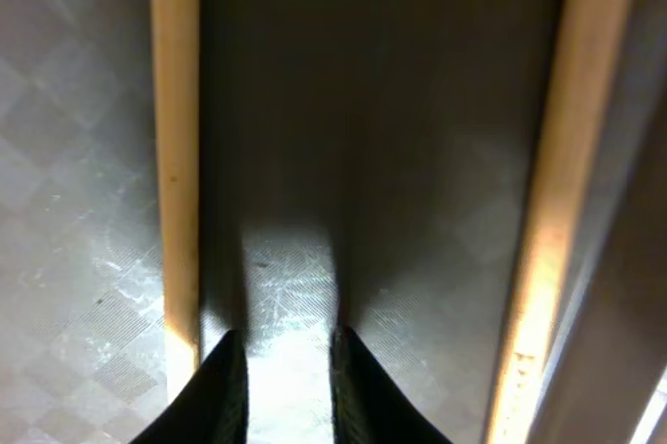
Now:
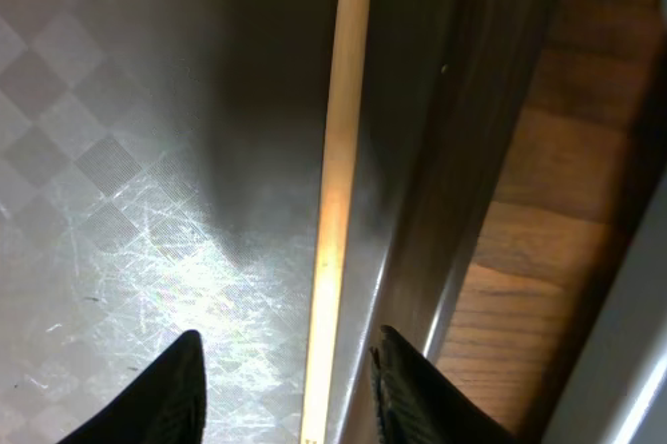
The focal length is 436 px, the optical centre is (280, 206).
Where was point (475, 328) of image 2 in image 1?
out of view
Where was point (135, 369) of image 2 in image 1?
[264, 263]
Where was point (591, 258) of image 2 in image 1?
out of view
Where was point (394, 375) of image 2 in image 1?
on the gripper
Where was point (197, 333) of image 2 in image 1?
on the gripper
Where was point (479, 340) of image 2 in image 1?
out of view
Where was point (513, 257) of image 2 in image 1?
out of view
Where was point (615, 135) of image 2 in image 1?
out of view
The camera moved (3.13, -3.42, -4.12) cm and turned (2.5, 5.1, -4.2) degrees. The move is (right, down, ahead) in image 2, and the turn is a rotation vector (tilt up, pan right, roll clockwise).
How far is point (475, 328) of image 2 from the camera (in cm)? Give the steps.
Same point in image 1: out of view, so can't triangulate
Depth by eye ≈ 12.7 cm
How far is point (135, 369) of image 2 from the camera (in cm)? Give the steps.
Same point in image 1: (264, 263)
Lens distortion: small
Corrected for the turn = (264, 263) rotated by (-2.5, -5.1, 4.2) degrees = (220, 280)
Disparity in y = 280 - 369 = -89 px
Pixels from centre = 280 - 206 = 74 px
Depth = (focal length × move down - pixels from centre × move ahead) / disparity = (436 × (-3.42) - 74 × (-4.12)) / (-89) = (-1491.12 - (-304.88)) / (-89) = -1186.24 / (-89) = 13.3 cm
